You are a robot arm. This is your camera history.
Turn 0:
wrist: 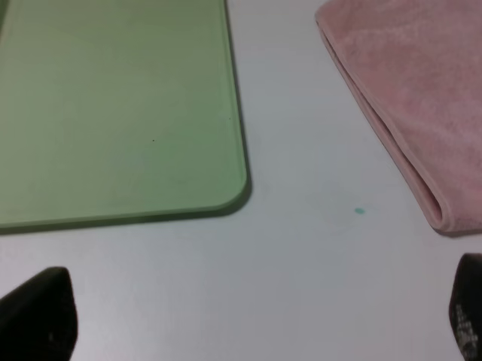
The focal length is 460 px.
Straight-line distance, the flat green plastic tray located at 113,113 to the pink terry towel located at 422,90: 30.2 cm.
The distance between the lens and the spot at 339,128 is 44.6 cm.
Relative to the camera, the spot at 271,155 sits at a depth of 42.8 cm.
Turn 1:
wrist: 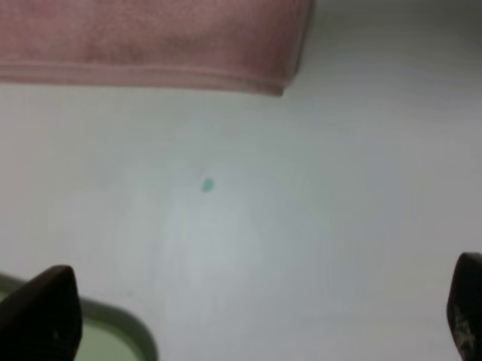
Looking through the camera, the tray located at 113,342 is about 28.9 cm away.
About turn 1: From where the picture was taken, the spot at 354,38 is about 22.8 cm away.
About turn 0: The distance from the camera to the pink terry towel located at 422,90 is 45.0 cm.
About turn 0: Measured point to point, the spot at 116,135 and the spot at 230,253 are 16.2 cm apart.
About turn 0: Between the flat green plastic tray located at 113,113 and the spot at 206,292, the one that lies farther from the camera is the flat green plastic tray located at 113,113.
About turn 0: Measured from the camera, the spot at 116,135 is 43.5 cm away.
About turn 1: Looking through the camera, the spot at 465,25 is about 22.0 cm away.
